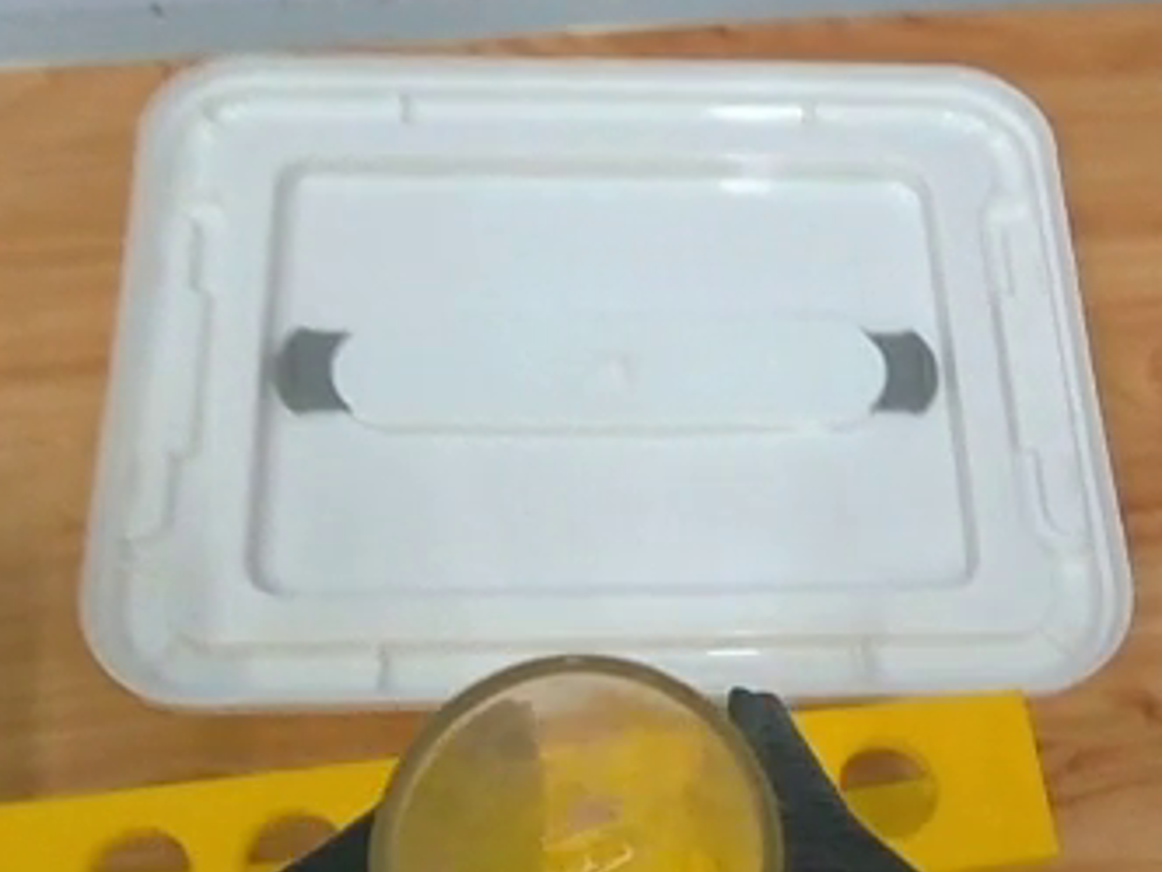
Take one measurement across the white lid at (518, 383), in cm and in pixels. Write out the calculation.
Actual size ≈ 29.5 cm
Endpoints: (113, 383), (1090, 383)
Size in the image = 1090 - 113 = 977 px
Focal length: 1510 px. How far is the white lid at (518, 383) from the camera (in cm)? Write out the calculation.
Depth = focal length · actual size / size in the image = 1510 · 29.5 / 977 = 45.6 cm
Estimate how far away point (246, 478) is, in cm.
43.8
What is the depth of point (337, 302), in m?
0.466
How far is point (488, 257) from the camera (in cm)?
47.8
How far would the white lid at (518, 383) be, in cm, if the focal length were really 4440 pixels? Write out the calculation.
Depth = focal length · actual size / size in the image = 4440 · 29.5 / 977 = 134.1 cm
